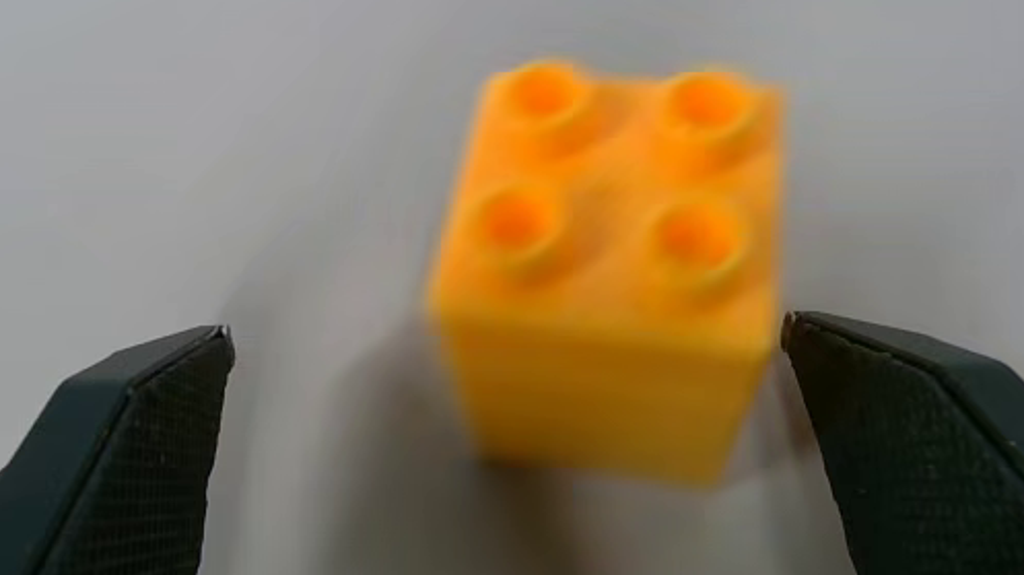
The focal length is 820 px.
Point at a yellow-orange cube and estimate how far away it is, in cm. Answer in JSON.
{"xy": [602, 293], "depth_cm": 7.8}
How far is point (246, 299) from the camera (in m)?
0.12
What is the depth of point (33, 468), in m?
0.06
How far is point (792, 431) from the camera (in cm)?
10.3
